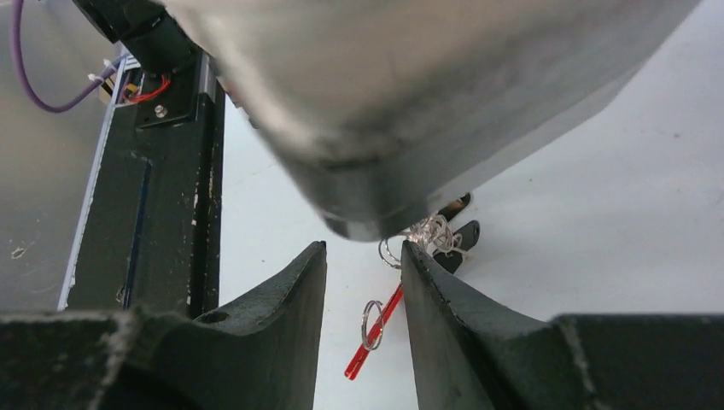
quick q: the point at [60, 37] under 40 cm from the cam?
no
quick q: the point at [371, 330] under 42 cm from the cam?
yes
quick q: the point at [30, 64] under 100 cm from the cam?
yes
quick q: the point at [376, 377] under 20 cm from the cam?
no
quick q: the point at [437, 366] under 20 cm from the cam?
yes
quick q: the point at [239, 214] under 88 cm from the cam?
yes
